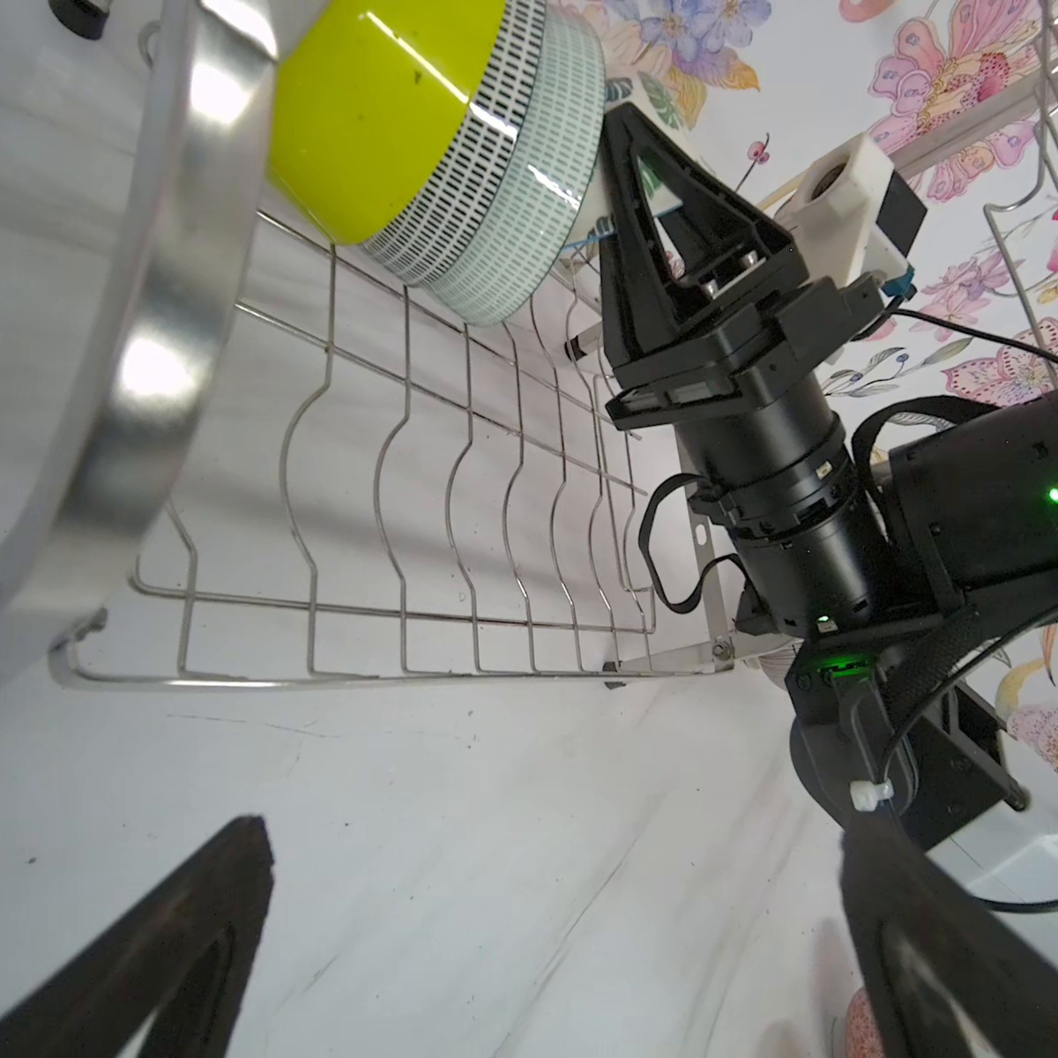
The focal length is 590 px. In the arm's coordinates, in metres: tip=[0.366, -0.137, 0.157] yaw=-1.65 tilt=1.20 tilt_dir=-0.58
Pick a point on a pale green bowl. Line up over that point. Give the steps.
Pale green bowl: pixel (516, 210)
Going straight down, the gripper lands at: (163, 859)
Gap right in the image ~ 0.012 m
Gap up in the image ~ 0.179 m
Image right, in the arm's axes = (cos(yaw), sin(yaw)) = (cos(-1.65), sin(-1.65)) = (-0.079, -0.997)
Image up, in the arm's axes = (-sin(yaw), cos(yaw)) = (0.997, -0.079)
Move = gap right * image right + gap up * image up = 0.012 * (-0.079, -0.997) + 0.179 * (0.997, -0.079) = (0.178, -0.026) m
New position = tip + move = (0.366, -0.137) + (0.178, -0.026) = (0.544, -0.163) m
Distance to move = sqrt(0.178**2 + (-0.026)**2) = 0.180 m
Already lined up (within 0.02 m)? 0.180 >= 0.02, so no
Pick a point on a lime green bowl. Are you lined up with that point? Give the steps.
Lime green bowl: pixel (361, 120)
Going straight down, the gripper lands at: (163, 859)
Gap right in the image ~ -0.041 m, after correcting for the viewing angle (in raw pixels, the point is right of the landing spot)
Gap up in the image ~ 0.165 m
Image right, in the arm's axes = (cos(yaw), sin(yaw)) = (cos(-1.65), sin(-1.65)) = (-0.079, -0.997)
Image up, in the arm's axes = (-sin(yaw), cos(yaw)) = (0.997, -0.079)
Move = gap right * image right + gap up * image up = -0.041 * (-0.079, -0.997) + 0.165 * (0.997, -0.079) = (0.168, 0.028) m
New position = tip + move = (0.366, -0.137) + (0.168, 0.028) = (0.534, -0.109) m
Distance to move = sqrt(0.168**2 + 0.028**2) = 0.170 m
Lined up (within 0.02 m)? 0.170 >= 0.02, so no
